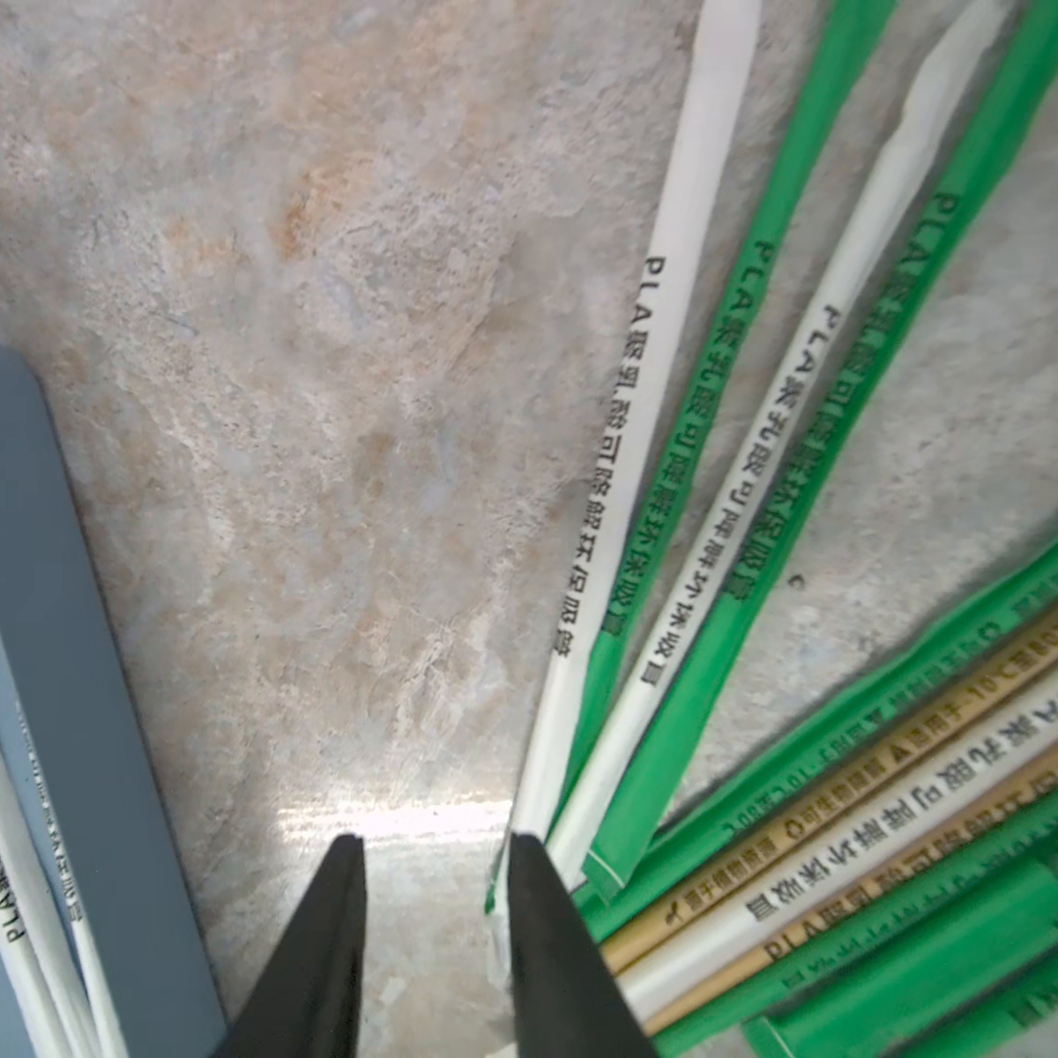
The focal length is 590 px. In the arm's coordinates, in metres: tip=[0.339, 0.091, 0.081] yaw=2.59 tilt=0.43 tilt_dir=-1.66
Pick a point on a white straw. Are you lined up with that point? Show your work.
White straw: pixel (946, 71)
Where the gripper would land: (513, 708)
Error right in the picture ≈ 0.092 m
Error up in the picture ≈ 0.139 m
Picture right, in the arm's axes = (cos(yaw), sin(yaw)) = (cos(2.59), sin(2.59)) = (-0.852, 0.524)
Picture up, in the arm's axes = (-sin(yaw), cos(yaw)) = (-0.524, -0.852)
Move = error right × picture right + error up × picture up = 0.092 × (-0.852, 0.524) + 0.139 × (-0.524, -0.852) = (-0.151, -0.070) m
Target = tip + move = (0.339, 0.091) + (-0.151, -0.070) = (0.188, 0.021) m
Length of the move = √((-0.151)² + (-0.070)²) = 0.166 m
Lined up (within 0.02 m)? 0.166 ≥ 0.02, so no
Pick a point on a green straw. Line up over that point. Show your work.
Green straw: pixel (811, 119)
Where the gripper would land: (513, 708)
Error right in the picture ≈ 0.065 m
Error up in the picture ≈ 0.131 m
Picture right, in the arm's axes = (cos(yaw), sin(yaw)) = (cos(2.59), sin(2.59)) = (-0.852, 0.524)
Picture up, in the arm's axes = (-sin(yaw), cos(yaw)) = (-0.524, -0.852)
Move = error right × picture right + error up × picture up = 0.065 × (-0.852, 0.524) + 0.131 × (-0.524, -0.852) = (-0.124, -0.078) m
Target = tip + move = (0.339, 0.091) + (-0.124, -0.078) = (0.215, 0.013) m
Length of the move = √((-0.124)² + (-0.078)²) = 0.146 m
Already lined up (within 0.02 m)? 0.146 ≥ 0.02, so no
